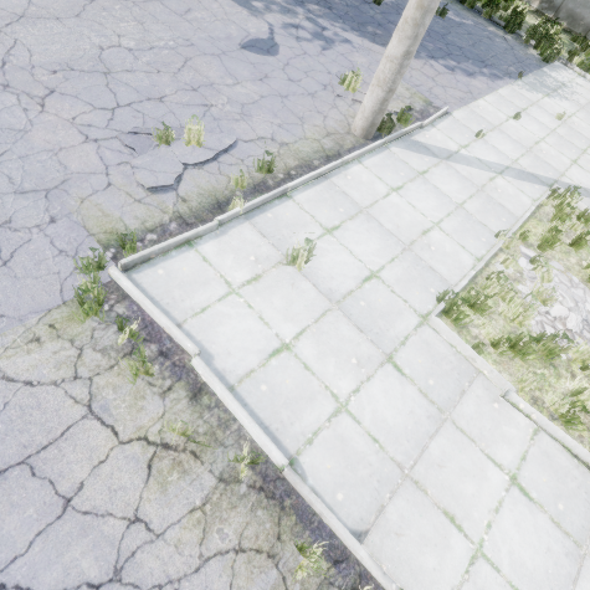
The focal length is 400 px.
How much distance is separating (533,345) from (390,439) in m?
3.14

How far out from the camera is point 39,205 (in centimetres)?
512

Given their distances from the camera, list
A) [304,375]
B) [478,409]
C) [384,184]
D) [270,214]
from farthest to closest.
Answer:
[384,184]
[270,214]
[478,409]
[304,375]

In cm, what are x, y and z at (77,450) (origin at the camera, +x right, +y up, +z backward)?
(-208, -148, -376)

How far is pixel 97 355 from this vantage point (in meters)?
4.29

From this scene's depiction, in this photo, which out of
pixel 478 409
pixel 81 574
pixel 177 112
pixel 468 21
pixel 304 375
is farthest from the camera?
pixel 468 21

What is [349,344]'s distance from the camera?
533 centimetres

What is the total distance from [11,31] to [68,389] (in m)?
7.04

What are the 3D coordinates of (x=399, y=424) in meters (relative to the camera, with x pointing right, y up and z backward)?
(1.26, -1.56, -4.90)

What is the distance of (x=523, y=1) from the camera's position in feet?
57.6

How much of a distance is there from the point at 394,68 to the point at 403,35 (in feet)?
1.74

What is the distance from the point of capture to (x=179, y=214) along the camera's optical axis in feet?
18.8

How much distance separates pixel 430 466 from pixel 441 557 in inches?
34.7

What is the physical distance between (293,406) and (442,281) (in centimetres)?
343

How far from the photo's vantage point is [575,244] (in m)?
8.10

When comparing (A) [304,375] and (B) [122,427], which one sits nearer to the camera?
(B) [122,427]

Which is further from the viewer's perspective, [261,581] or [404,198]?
[404,198]

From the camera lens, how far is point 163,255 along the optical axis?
5255 mm

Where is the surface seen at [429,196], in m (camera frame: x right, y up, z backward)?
(2.60, 1.91, -7.76)

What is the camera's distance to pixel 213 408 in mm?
4351

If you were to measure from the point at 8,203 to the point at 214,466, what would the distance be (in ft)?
13.9

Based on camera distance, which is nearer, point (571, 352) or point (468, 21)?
point (571, 352)

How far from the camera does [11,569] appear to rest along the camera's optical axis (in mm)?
3186
